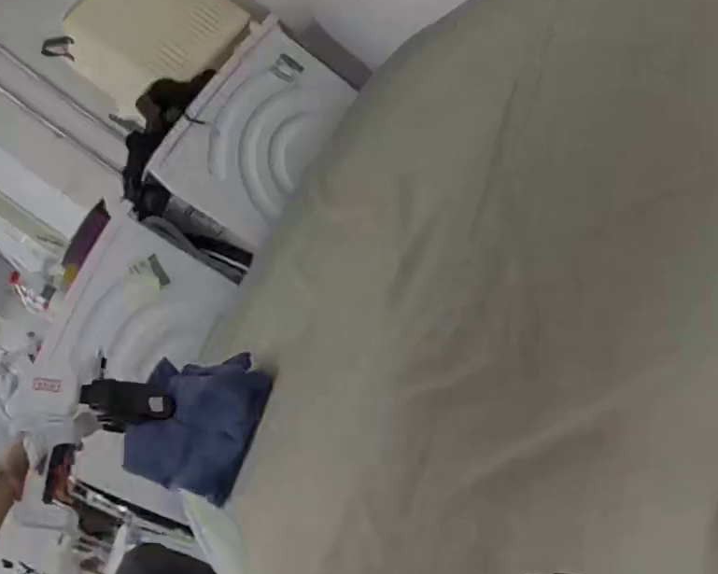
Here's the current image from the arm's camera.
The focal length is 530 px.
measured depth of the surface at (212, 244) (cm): 135.3
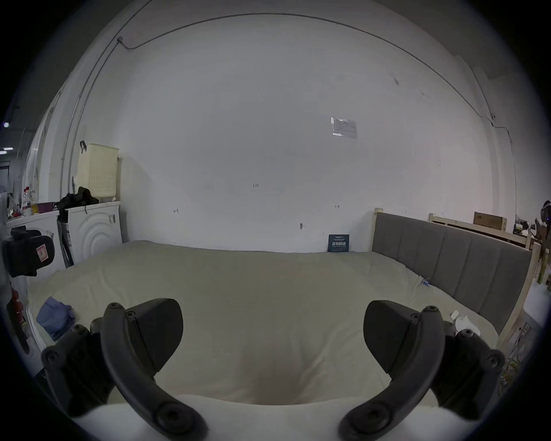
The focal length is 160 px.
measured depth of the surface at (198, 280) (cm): 66.3
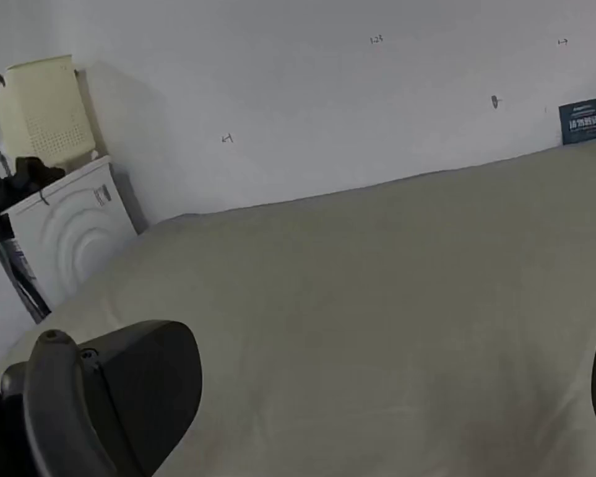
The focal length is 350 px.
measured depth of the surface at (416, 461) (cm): 35.1
